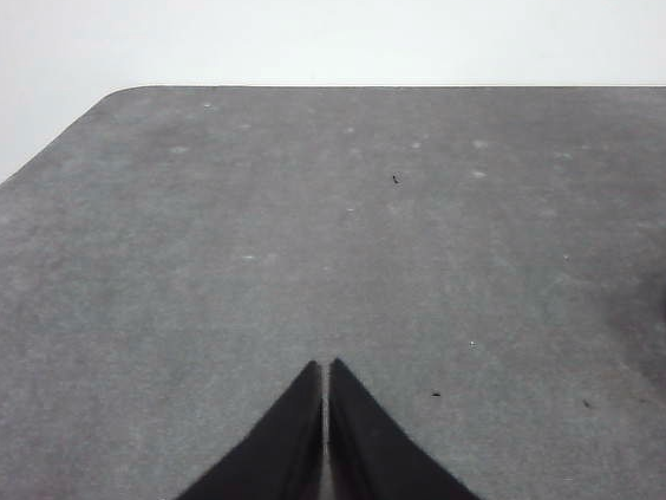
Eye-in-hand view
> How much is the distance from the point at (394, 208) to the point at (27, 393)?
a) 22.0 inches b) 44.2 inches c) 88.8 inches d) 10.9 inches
d)
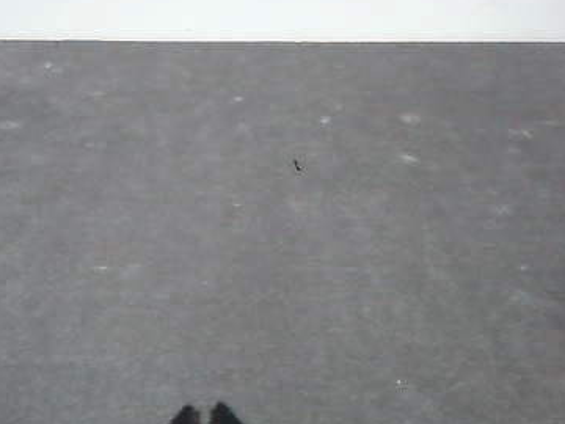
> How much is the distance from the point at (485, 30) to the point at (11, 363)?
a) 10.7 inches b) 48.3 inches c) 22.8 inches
c)
